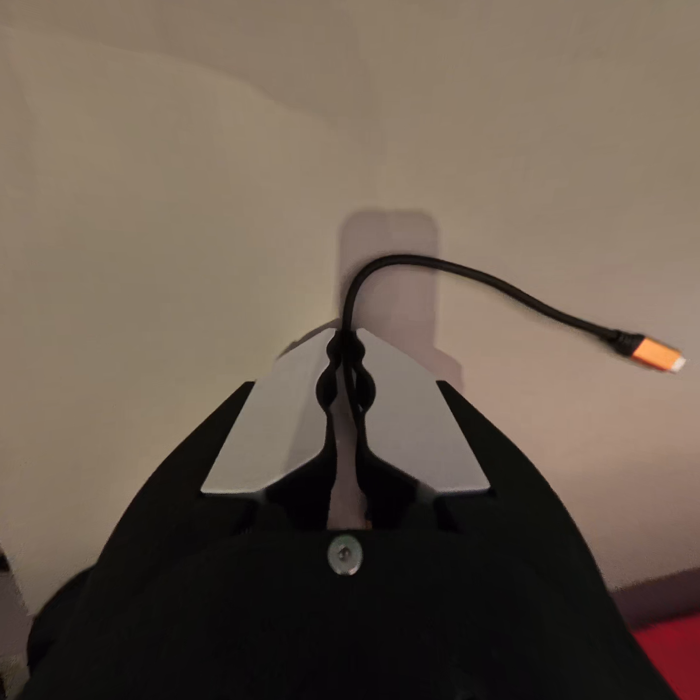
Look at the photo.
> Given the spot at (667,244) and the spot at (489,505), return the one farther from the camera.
The spot at (667,244).
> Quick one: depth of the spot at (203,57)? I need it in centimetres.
13.8 centimetres.
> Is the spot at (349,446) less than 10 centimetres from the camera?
No.
